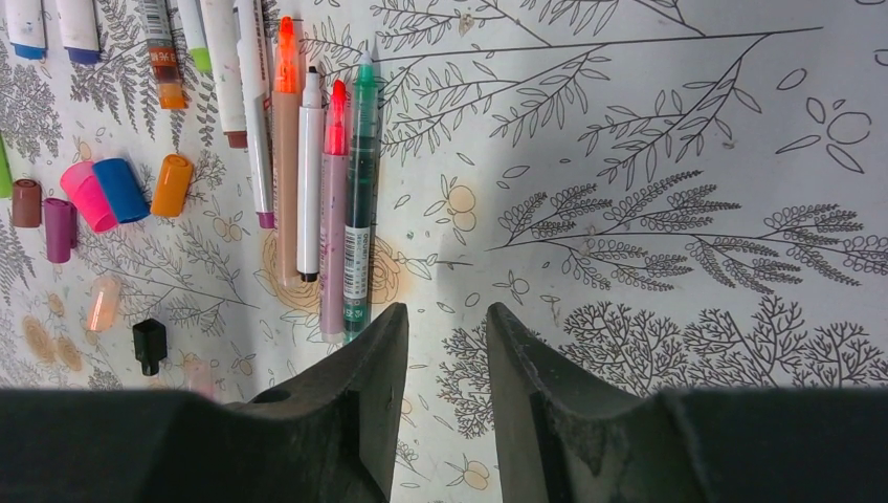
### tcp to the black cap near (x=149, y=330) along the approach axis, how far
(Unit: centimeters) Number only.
5.0

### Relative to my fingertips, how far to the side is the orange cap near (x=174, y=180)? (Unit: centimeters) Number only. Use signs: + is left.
+12.8

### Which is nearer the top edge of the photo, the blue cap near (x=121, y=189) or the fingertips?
the blue cap near (x=121, y=189)

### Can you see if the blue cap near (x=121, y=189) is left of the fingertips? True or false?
true

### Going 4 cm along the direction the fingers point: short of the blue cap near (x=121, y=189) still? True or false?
true

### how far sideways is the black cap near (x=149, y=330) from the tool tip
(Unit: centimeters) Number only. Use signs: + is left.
+17.0

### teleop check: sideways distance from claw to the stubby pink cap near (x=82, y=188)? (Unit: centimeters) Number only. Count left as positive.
+19.2

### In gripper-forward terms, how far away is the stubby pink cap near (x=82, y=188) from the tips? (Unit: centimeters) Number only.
9.7

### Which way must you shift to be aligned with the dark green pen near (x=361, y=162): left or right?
left

